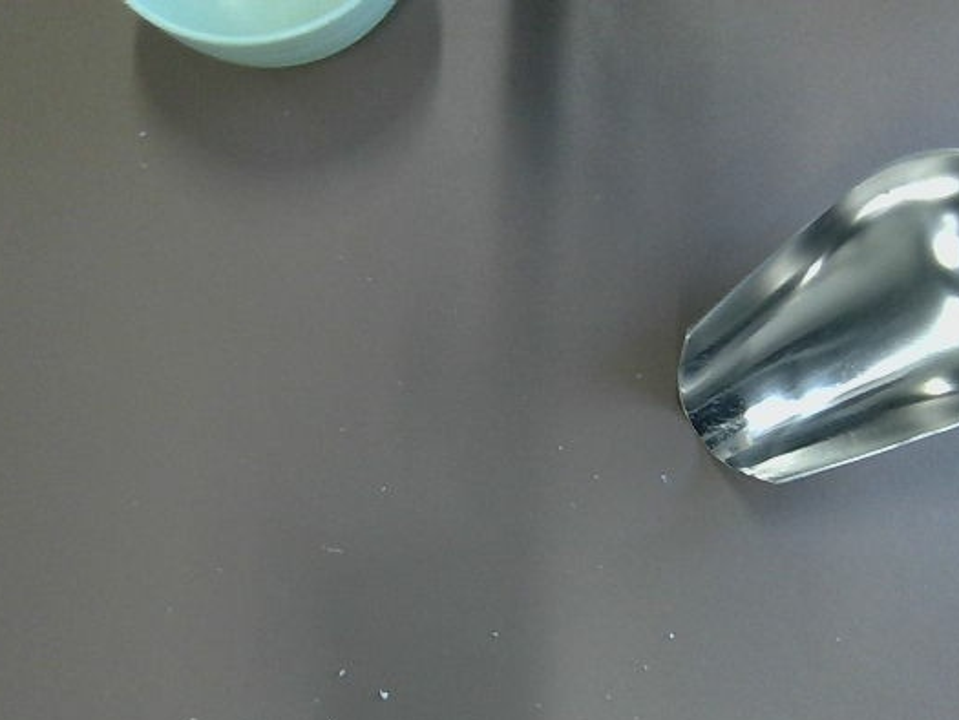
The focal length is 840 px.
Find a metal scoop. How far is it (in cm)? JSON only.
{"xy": [886, 313], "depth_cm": 31.8}
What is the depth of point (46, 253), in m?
0.37
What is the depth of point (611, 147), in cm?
35.5
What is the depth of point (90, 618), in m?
0.35
